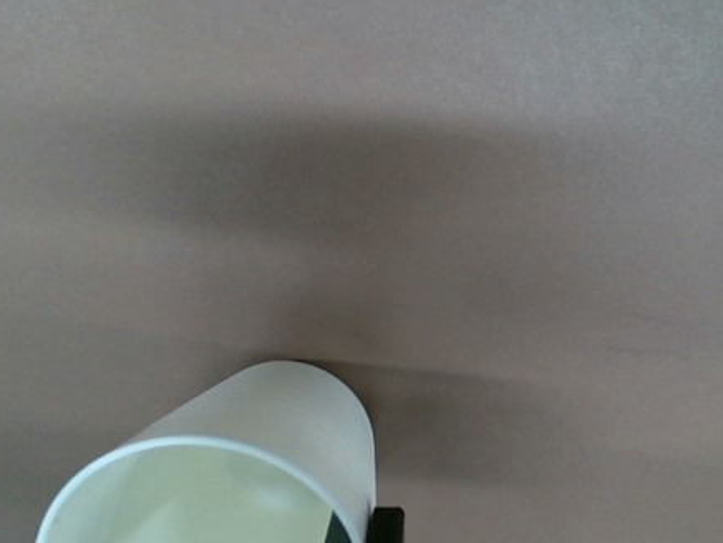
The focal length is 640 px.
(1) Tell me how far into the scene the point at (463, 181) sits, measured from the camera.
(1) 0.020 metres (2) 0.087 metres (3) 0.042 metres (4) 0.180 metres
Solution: (4) 0.180 metres
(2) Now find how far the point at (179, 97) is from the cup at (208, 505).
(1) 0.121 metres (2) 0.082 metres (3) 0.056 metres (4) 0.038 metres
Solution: (1) 0.121 metres
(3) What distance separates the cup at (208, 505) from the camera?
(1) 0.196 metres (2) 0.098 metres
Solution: (1) 0.196 metres
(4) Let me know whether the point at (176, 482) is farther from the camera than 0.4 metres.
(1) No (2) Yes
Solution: (1) No
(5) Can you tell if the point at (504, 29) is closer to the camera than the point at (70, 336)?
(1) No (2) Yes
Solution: (2) Yes
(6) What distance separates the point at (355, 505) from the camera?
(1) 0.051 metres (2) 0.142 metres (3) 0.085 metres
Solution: (2) 0.142 metres
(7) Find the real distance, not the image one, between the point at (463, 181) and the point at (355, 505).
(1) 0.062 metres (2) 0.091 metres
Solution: (2) 0.091 metres
